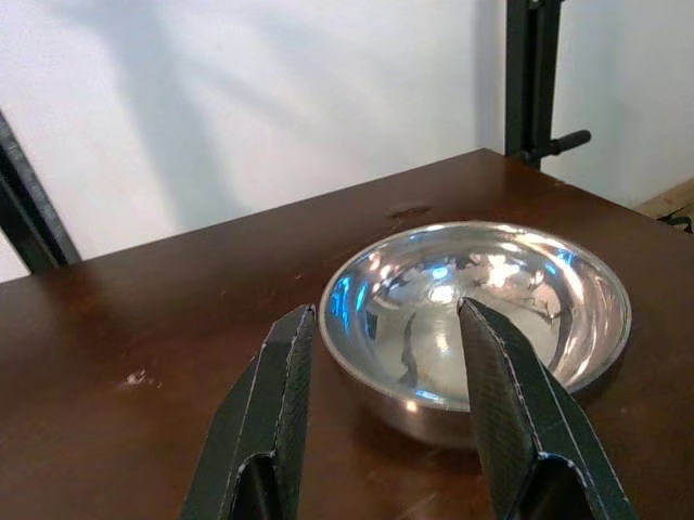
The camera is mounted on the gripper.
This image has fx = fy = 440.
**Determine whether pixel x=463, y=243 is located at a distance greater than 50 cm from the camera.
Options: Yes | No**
No

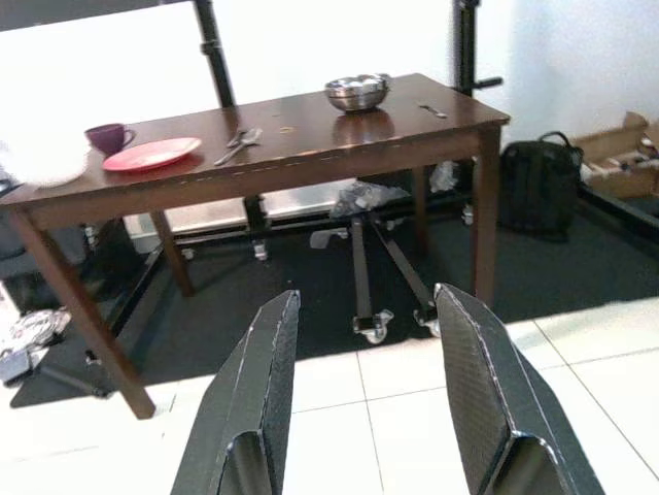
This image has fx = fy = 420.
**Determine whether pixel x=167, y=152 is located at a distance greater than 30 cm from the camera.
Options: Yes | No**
Yes

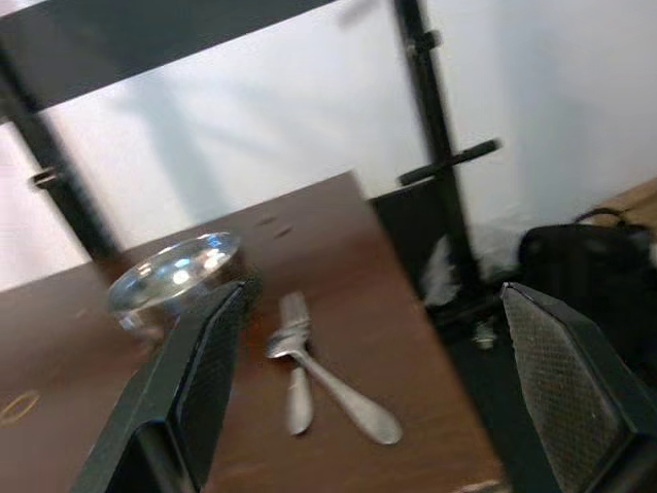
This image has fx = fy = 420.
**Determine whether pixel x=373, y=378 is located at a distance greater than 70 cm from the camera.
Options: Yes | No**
No

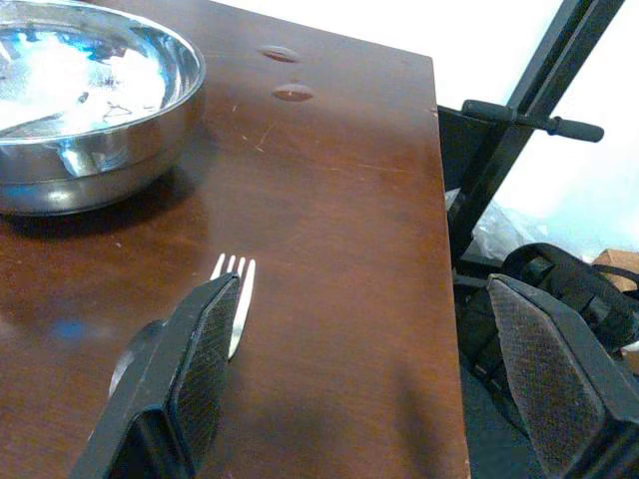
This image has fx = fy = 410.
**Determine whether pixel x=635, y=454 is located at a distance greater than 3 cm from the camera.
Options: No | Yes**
Yes

